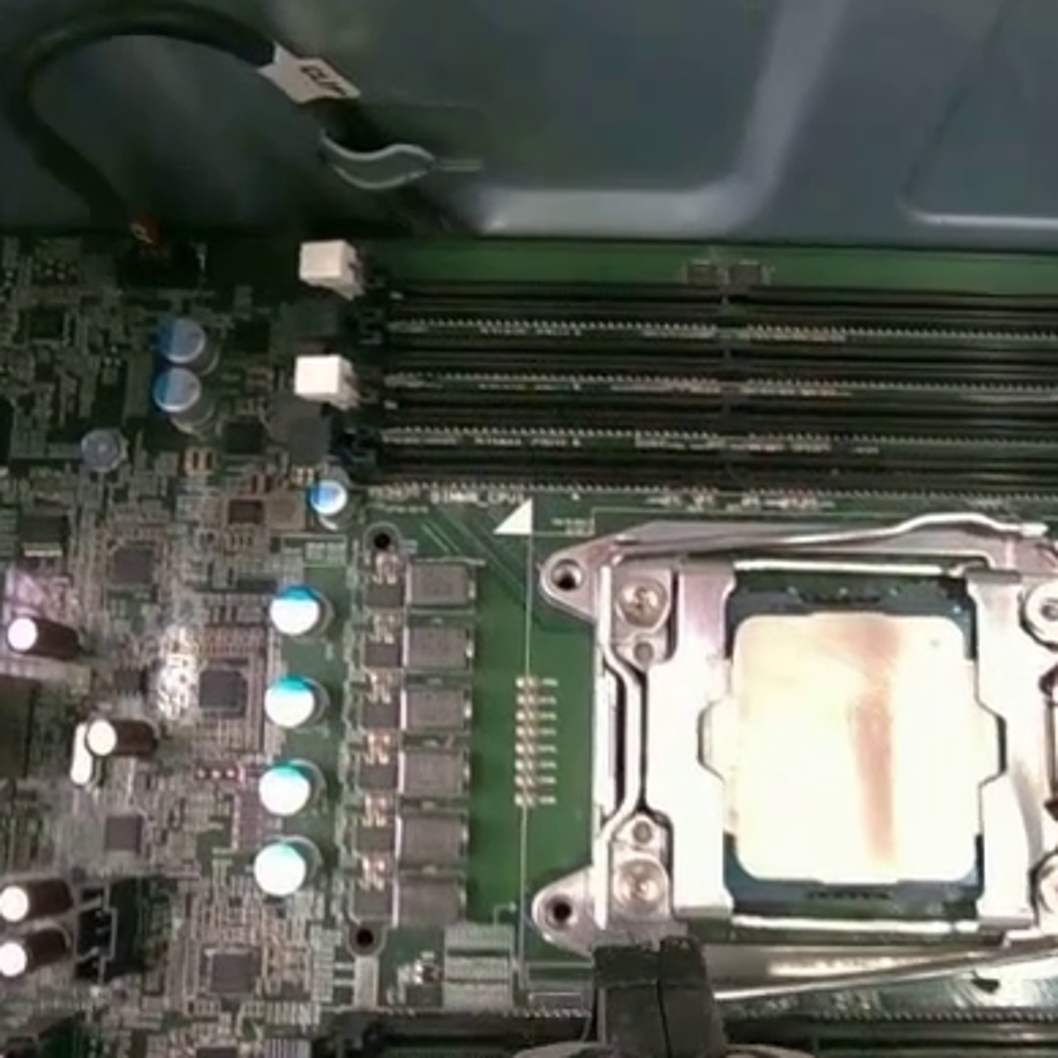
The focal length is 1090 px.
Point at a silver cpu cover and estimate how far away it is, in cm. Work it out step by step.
Position in the image: (879, 734)
Edge pixels: (831, 530), (844, 982)
Size in the image = √((844 − 831)² + (982 − 530)²) = 452 px
Actual size ≈ 7.5 cm
Depth = focal length × actual size ÷ size in the image = 1090 × 7.5 ÷ 452 = 18.1 cm
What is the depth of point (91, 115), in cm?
16.1
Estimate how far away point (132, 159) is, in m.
0.173
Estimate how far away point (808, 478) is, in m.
0.189
